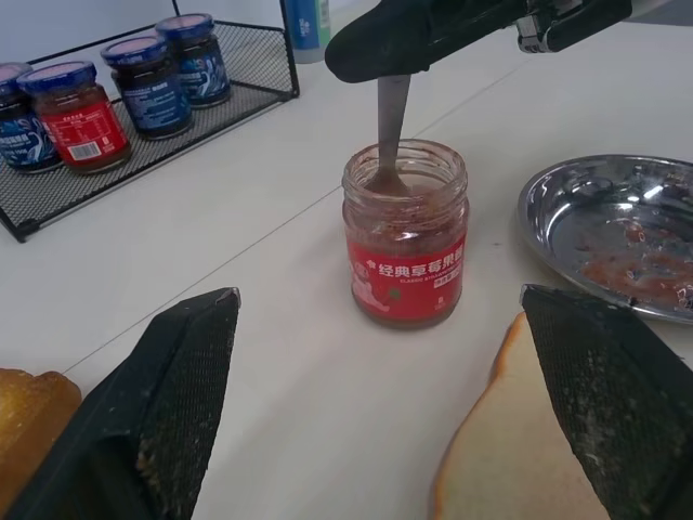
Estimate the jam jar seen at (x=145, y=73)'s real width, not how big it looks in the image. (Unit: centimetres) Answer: about 5.5 cm
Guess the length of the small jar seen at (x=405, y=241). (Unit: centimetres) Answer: about 8.9 cm
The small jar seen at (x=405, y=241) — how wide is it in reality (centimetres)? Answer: about 5.2 cm
